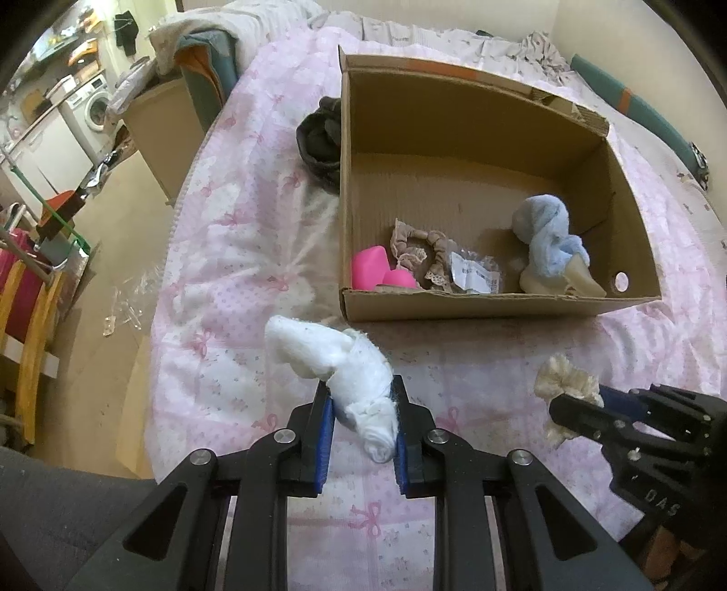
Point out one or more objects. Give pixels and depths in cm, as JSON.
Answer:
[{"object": "rolled white sock", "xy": [339, 364], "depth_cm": 10.0}, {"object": "pink bedspread", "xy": [236, 255], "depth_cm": 23.7}]

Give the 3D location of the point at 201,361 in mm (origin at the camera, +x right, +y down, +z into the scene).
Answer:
(-126, 41, 194)

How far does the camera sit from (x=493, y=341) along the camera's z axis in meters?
0.20

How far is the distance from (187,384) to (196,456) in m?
0.15

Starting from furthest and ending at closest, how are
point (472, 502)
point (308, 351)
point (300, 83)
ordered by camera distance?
1. point (300, 83)
2. point (308, 351)
3. point (472, 502)

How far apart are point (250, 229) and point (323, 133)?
0.14 m

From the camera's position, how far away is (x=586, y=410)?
0.11 m

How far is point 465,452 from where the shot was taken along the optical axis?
68 mm

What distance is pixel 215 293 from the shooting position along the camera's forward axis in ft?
0.71

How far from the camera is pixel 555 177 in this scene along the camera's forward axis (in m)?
0.26

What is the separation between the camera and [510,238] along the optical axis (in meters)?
0.24

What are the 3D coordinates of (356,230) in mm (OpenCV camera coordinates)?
(-3, -70, 239)

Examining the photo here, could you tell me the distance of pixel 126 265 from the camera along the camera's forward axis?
2.818ft

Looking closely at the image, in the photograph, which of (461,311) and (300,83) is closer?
(461,311)

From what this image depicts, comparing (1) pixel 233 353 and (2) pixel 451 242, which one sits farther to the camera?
(2) pixel 451 242

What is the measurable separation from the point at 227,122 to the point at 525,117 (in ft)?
1.26

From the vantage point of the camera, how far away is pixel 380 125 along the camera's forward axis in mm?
218

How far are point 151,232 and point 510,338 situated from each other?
129.5 centimetres
